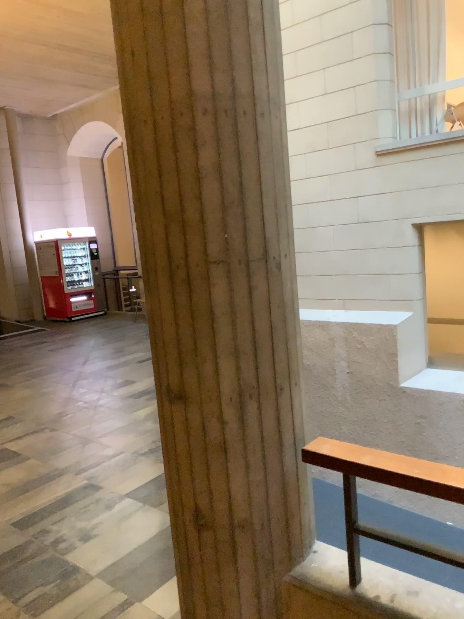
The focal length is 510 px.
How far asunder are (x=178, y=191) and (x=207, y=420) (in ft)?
2.36

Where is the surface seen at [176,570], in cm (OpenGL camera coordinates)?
(-20, -96, -183)

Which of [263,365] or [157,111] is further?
[263,365]

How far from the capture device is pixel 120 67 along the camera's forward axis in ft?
5.27

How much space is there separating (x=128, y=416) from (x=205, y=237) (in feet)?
11.7

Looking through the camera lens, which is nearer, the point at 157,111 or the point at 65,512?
the point at 157,111

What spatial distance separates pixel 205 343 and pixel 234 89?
758 mm

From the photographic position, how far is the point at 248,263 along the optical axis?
1.57 meters

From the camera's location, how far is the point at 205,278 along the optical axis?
5.10ft

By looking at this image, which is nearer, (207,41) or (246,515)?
(207,41)

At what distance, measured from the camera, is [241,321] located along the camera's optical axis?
1580mm

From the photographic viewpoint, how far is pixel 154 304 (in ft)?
5.50

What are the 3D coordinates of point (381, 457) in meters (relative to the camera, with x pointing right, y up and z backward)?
(0.44, -0.45, -1.50)

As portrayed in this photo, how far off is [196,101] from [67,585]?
2.27 m

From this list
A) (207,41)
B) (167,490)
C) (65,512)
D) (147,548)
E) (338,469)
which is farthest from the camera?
(65,512)

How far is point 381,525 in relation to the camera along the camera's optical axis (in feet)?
5.45

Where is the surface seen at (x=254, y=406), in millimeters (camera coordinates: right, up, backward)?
(72, -329, -1627)

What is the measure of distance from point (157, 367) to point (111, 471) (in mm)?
2237

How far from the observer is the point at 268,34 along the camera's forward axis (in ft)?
5.20

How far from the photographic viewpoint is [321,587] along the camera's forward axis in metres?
1.64

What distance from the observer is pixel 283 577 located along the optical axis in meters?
1.72

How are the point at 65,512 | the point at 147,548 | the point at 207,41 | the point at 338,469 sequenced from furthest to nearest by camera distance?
the point at 65,512
the point at 147,548
the point at 338,469
the point at 207,41

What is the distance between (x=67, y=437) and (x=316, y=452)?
10.6ft
